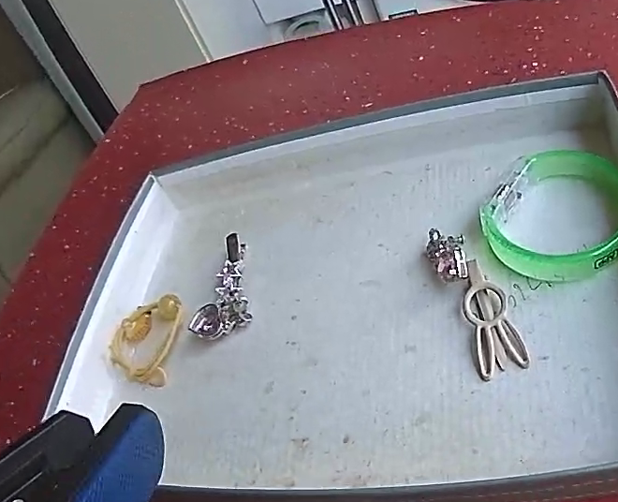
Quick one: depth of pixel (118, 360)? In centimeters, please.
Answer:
30.6
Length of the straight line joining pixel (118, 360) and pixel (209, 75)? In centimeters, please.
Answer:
32.7
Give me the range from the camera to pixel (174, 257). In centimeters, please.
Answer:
35.9
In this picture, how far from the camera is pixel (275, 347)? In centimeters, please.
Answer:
27.5
